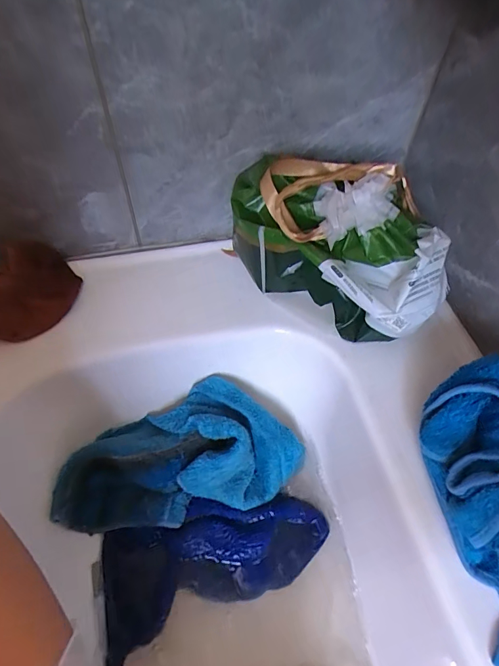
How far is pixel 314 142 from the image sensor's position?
1.212 ft

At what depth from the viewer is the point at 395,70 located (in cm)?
33.8

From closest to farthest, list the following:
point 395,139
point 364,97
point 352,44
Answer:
point 352,44 < point 364,97 < point 395,139

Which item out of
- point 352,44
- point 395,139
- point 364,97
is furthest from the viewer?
point 395,139

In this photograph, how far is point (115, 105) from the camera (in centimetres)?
33.1

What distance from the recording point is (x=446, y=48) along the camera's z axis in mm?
331

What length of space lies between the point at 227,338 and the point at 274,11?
0.826 ft

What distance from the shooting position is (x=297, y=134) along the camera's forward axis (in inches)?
14.14

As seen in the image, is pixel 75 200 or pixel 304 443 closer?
pixel 75 200

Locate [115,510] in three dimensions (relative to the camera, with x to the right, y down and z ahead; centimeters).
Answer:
(-12.0, 15.9, 36.5)

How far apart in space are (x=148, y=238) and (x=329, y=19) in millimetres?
241

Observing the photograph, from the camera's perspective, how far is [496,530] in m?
0.250

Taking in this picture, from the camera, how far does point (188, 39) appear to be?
0.939 feet

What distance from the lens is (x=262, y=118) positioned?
13.41 inches

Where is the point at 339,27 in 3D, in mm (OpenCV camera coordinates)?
(68, -231, 307)

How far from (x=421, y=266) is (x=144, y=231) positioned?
0.867ft

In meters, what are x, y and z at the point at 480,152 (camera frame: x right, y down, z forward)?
(0.180, -0.141, 0.316)

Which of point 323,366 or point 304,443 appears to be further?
point 304,443

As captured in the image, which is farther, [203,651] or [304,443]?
[304,443]

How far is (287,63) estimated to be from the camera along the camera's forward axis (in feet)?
1.017

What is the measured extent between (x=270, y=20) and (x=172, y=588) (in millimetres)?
451

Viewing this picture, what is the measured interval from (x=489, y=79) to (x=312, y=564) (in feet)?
1.392

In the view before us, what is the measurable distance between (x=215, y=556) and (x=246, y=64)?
405mm
